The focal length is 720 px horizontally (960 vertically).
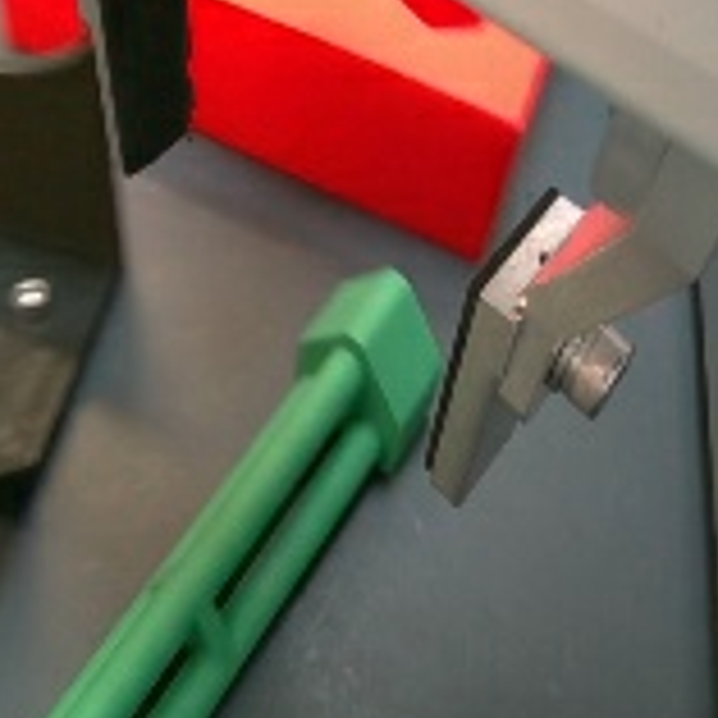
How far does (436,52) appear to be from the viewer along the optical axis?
0.263 metres

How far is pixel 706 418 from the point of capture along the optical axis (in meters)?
0.264

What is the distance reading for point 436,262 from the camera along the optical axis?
11.14 inches

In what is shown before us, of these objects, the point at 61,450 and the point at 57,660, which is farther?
the point at 61,450

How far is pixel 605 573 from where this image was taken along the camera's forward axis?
227 millimetres

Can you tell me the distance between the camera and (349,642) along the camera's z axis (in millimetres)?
203

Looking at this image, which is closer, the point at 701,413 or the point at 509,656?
the point at 509,656

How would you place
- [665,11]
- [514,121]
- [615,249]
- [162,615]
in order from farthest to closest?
[514,121]
[162,615]
[615,249]
[665,11]

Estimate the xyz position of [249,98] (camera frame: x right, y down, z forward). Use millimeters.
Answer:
(-44, -77, 283)

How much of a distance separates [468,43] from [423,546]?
13.7 centimetres

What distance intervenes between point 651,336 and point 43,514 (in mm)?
220

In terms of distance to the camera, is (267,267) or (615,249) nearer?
(615,249)

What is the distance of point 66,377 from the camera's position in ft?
0.735

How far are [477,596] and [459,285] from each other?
96 mm

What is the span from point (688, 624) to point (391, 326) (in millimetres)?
110

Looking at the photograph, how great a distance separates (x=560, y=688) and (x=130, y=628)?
0.120 m

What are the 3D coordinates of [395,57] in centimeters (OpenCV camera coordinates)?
(1.2, -7.9, 25.9)

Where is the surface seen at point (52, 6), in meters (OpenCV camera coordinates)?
(-0.130, -0.113, 0.293)

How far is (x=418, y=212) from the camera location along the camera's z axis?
28.2 centimetres

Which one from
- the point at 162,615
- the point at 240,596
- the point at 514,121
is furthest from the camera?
the point at 514,121

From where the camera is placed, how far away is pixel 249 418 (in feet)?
0.772

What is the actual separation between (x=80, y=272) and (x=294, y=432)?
0.103m

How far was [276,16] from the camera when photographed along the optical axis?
0.262m
